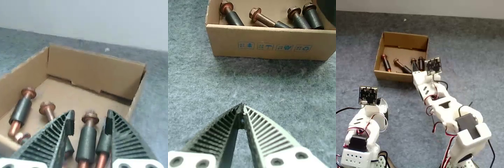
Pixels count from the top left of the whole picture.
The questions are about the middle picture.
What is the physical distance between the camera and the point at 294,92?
0.188 meters

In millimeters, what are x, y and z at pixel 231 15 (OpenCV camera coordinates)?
(-27, -93, 214)

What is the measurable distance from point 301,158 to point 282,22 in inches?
8.06

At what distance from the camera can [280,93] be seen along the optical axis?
187mm

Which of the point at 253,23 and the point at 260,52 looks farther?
the point at 253,23

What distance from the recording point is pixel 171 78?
0.616ft

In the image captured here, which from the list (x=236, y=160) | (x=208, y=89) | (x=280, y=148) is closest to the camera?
(x=280, y=148)

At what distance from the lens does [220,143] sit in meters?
0.088

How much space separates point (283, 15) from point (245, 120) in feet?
0.621

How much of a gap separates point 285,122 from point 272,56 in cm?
8.4

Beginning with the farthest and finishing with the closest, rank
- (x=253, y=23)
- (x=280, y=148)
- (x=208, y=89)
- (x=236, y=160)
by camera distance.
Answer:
1. (x=253, y=23)
2. (x=208, y=89)
3. (x=236, y=160)
4. (x=280, y=148)

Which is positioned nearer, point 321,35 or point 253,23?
point 321,35

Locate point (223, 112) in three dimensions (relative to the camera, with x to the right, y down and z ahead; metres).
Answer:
(-0.031, 0.031, 0.173)

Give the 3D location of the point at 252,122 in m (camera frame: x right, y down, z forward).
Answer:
(0.000, 0.026, 0.108)

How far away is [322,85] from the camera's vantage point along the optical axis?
0.194 m

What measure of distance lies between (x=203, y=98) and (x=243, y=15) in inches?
5.44

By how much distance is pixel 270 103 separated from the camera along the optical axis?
7.11 inches

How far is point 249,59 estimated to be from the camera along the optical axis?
0.206 meters

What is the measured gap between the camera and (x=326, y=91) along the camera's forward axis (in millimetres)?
191

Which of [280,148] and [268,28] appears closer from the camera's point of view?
[280,148]

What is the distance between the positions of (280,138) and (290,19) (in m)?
0.197

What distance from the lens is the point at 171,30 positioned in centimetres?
22.1

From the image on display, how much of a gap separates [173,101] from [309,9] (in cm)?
22.1
